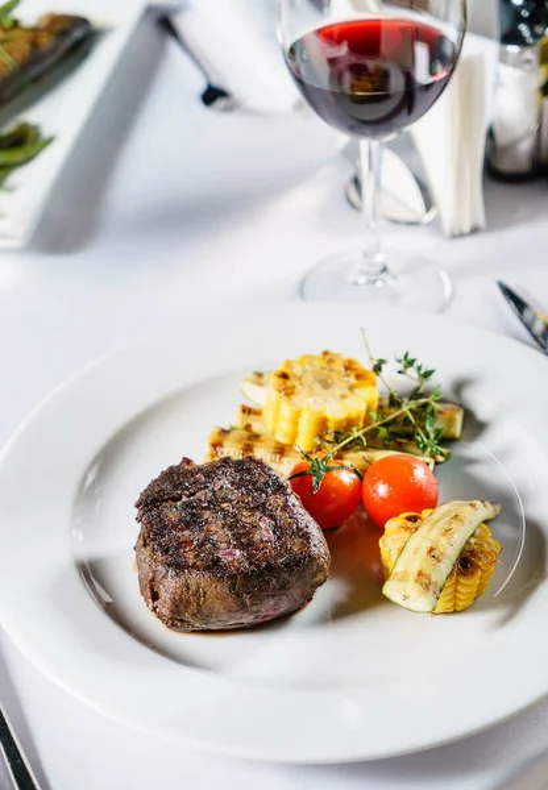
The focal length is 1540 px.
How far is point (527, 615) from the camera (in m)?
0.636
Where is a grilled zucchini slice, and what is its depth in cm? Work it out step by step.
Location: (435, 553)
Endpoints: (397, 603), (477, 499)
Size in pixels = sqrt((477 - 397)^2 + (603 - 499)^2) = 131 px
Actual size ≈ 5.5 cm
Depth = focal length * actual size / size in pixels = 1540 * 5.5 / 131 = 64.7 cm
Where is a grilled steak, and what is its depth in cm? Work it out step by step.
Location: (225, 547)
Endpoints: (140, 532), (328, 562)
Size in pixels = sqrt((328 - 140)^2 + (562 - 532)^2) = 190 px
Actual size ≈ 8.0 cm
Depth = focal length * actual size / size in pixels = 1540 * 8.0 / 190 = 64.8 cm
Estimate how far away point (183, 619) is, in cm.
63.2
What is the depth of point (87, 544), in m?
0.691
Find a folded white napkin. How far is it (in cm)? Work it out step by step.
Location: (457, 148)
Endpoints: (452, 236), (463, 55)
Size in pixels = sqrt((463 - 452)^2 + (236 - 55)^2) = 181 px
Actual size ≈ 10.4 cm
Depth = focal length * actual size / size in pixels = 1540 * 10.4 / 181 = 88.5 cm
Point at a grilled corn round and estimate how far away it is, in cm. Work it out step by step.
Location: (463, 570)
Endpoints: (383, 533), (489, 581)
Size in pixels = sqrt((489 - 383)^2 + (581 - 533)^2) = 116 px
Actual size ≈ 4.9 cm
Depth = focal length * actual size / size in pixels = 1540 * 4.9 / 116 = 65.1 cm
